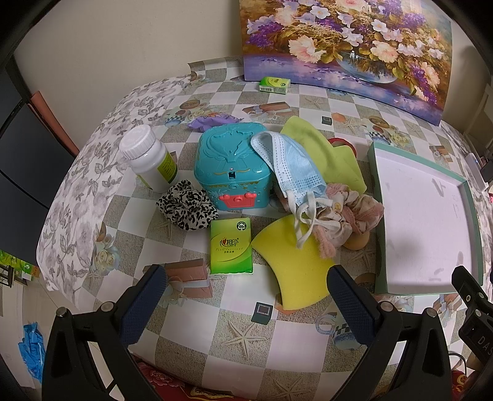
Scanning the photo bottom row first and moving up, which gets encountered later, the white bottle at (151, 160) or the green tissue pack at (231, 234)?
the white bottle

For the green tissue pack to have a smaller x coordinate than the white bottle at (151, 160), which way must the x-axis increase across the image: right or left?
left

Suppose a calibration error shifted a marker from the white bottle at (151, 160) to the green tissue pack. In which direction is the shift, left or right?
right

